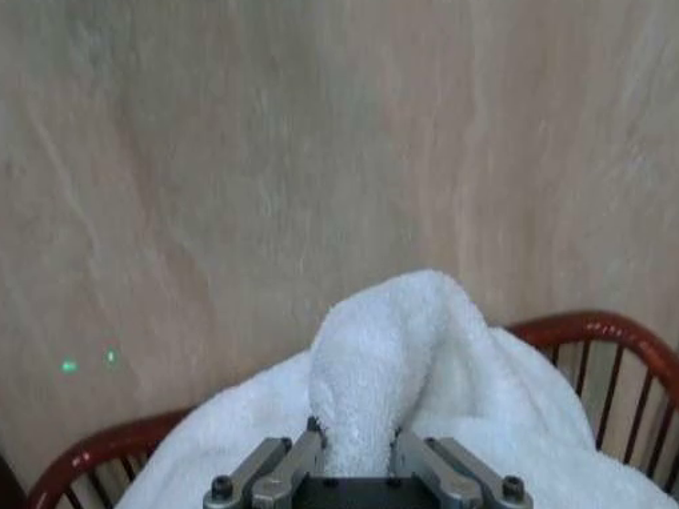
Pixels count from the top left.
Estimate the distance from the camera to the spot at pixel x=327, y=60. Use cm.
About 22.2 cm.

Estimate, in the real 3D scene, the distance from the spot at pixel x=27, y=32 to the spot at pixel x=456, y=199. Use cm.
About 22.7 cm.

Could you estimate how far the spot at pixel x=110, y=16 is from the camera, in cm?
About 20.0 cm.

I need to know which is nearer the camera, the spot at pixel x=27, y=32 or the spot at pixel x=650, y=288.
The spot at pixel x=27, y=32.

How far from the spot at pixel x=650, y=288 is the spot at pixel x=160, y=341, in cm?
About 33.7 cm.

The spot at pixel x=327, y=60 and the spot at pixel x=134, y=229: distance, in cm?
About 12.6 cm.

The spot at pixel x=134, y=229 — depth, in cm?
About 23.9 cm.

